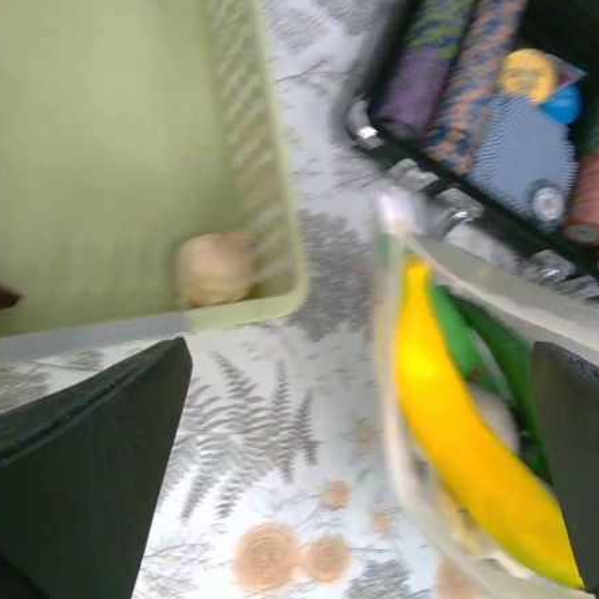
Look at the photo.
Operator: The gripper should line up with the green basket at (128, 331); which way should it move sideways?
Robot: left
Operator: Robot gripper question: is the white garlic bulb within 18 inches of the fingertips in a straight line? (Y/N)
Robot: Y
